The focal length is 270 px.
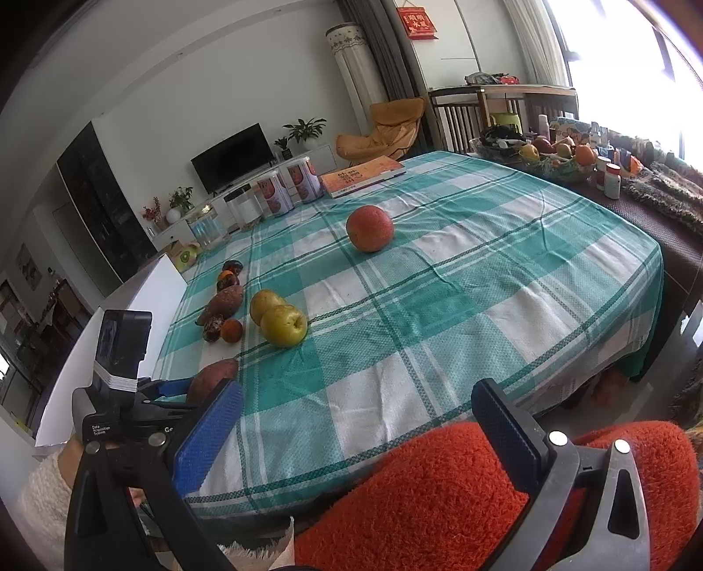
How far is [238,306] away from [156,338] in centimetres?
19.3

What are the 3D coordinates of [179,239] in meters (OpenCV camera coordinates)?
(-2.069, -0.738, 2.638)

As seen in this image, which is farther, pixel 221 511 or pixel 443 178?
pixel 443 178

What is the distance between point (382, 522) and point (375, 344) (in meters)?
0.178

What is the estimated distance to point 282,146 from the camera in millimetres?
2544

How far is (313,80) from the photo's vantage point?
2219 mm

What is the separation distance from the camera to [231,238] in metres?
0.700

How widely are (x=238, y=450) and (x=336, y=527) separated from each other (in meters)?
0.138

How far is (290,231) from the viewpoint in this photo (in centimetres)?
57.3

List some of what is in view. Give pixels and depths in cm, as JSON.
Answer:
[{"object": "orange fleece lap", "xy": [439, 496], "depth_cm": 11.1}, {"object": "fruit bowl", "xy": [558, 162], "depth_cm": 49.0}]

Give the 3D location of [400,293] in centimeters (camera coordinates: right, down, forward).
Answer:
(5.2, -1.0, 31.3)

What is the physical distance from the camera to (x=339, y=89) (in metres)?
2.348

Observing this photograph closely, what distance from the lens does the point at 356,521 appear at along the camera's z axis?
11.9 cm

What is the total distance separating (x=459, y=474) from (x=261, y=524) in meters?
0.199

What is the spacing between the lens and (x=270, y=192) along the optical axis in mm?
642

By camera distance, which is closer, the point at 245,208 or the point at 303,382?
the point at 303,382

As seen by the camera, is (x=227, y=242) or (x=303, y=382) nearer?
(x=303, y=382)

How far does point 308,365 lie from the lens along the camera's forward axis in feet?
0.898
